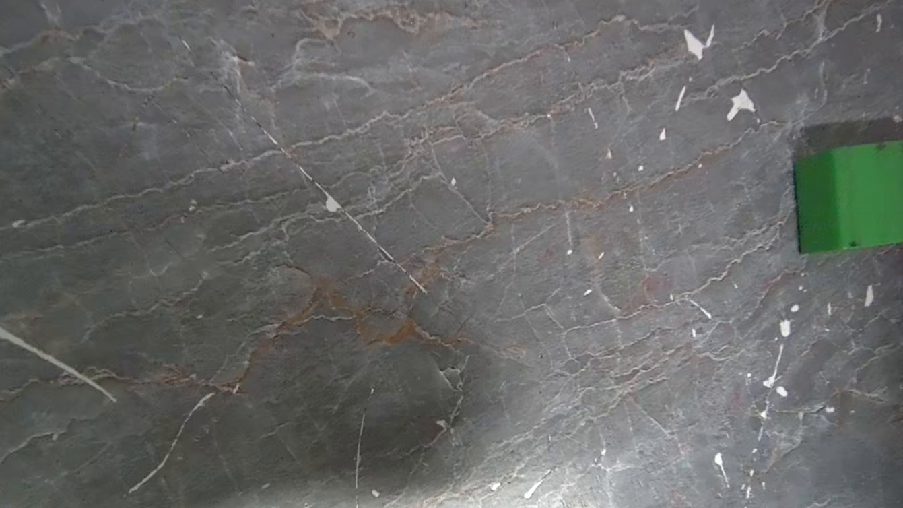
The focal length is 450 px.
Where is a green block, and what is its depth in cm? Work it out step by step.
Pixel: (852, 182)
Edge pixels: (851, 146), (859, 247)
Apparent size = sqrt((859 - 851)^2 + (247 - 146)^2) = 101 px
Real size ≈ 3.0 cm
Depth = focal length * real size / apparent size = 450 * 3.0 / 101 = 13.4 cm
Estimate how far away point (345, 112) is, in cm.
13.0
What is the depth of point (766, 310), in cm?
15.5
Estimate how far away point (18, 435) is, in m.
0.12
